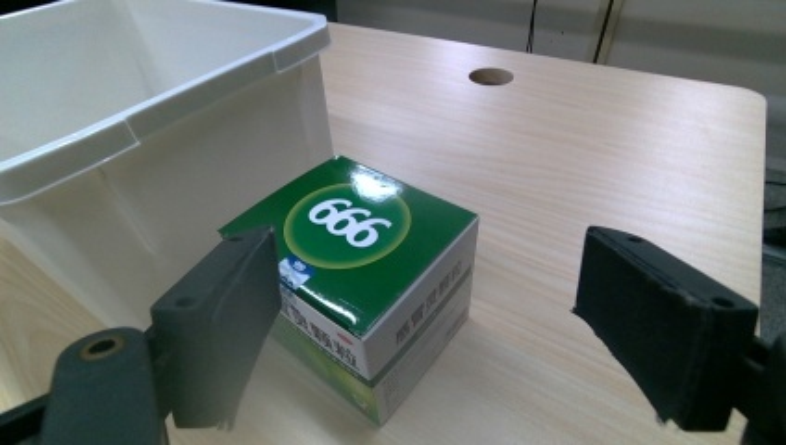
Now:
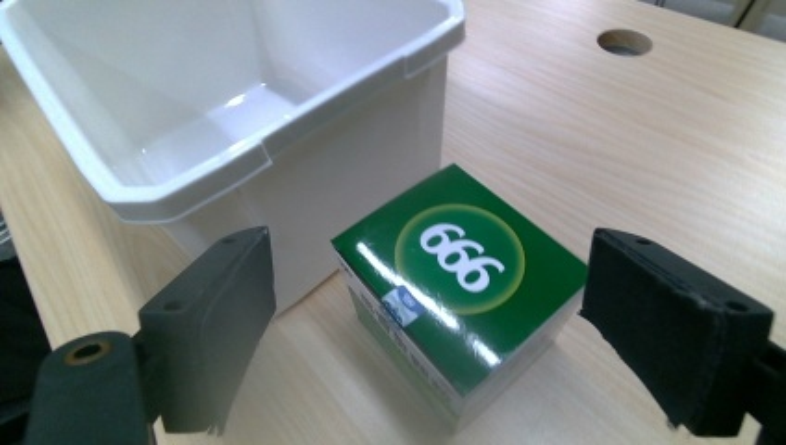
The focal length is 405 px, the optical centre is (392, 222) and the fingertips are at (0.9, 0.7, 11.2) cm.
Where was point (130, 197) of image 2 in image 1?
out of view
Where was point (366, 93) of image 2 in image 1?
[237, 83]
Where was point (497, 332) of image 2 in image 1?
[390, 276]
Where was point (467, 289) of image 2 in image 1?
[357, 246]
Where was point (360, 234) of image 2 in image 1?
[248, 220]
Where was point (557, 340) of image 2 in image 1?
[469, 314]
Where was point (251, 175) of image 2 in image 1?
[116, 154]
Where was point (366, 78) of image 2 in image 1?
[234, 69]
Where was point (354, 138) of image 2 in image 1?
[234, 133]
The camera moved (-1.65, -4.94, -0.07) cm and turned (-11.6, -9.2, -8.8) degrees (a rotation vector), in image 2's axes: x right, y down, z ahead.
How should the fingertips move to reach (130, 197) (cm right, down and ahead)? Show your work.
In image 1: out of view, so can't triangulate
Estimated depth ≈ 13.2 cm
Right of the camera = (x - centre x) × depth / focal length = (130 - 392) × 13.2 / 405 = -8.5 cm
Down from the camera = (y - centre y) × depth / focal length = (197 - 222) × 13.2 / 405 = -0.8 cm
Offset = (right, down, depth) - fingertips = (-8.5, -0.8, 13.2) - (0.9, 0.7, 11.2) = (-9.4, -1.5, 2.0) cm
Would closing now pinch that exact spot? no
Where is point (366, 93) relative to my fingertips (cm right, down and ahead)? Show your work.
In image 1: (237, 83)
Lens distortion: small
With the camera's turn undone = (237, 83) rotated by (11.6, 9.2, 8.8) degrees = (327, -27)
Shift in y = -27 - 93 = -120 px
Pixels from centre = -27 - 222 = -249 px
Depth = (focal length × move down - pixels from centre × move ahead) / shift = (405 × (-4.94) - (-249) × (-0.07)) / (-120) = (-2000.7 - 17.43) / (-120) = -2018.13 / (-120) = 16.8 cm
Right of the camera = (x - centre x) × depth / focal length = (366 - 392) × 16.8 / 405 = -1.1 cm
Down from the camera = (y - centre y) × depth / focal length = (93 - 222) × 16.8 / 405 = -5.4 cm
Offset = (right, down, depth) - fingertips = (-1.1, -5.4, 16.8) - (0.9, 0.7, 11.2) = (-2.0, -6.1, 5.6) cm
Would closing now pinch that exact spot? no
